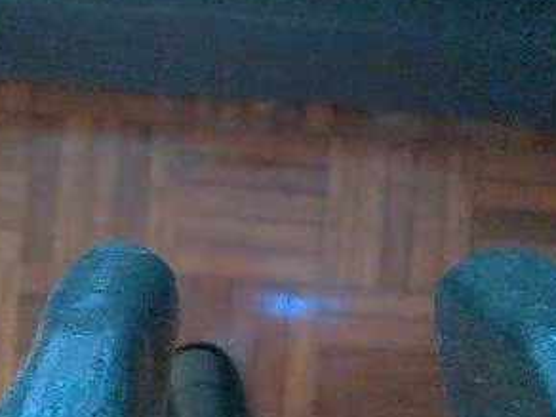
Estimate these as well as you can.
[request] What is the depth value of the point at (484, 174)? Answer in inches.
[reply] Around 27.1 inches.
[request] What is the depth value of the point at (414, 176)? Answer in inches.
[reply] Around 27.0 inches.
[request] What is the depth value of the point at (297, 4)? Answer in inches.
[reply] Around 16.3 inches.
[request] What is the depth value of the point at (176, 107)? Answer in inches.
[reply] Around 26.5 inches.
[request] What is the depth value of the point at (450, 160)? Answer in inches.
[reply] Around 27.0 inches.
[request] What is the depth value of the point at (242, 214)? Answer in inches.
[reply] Around 26.5 inches.
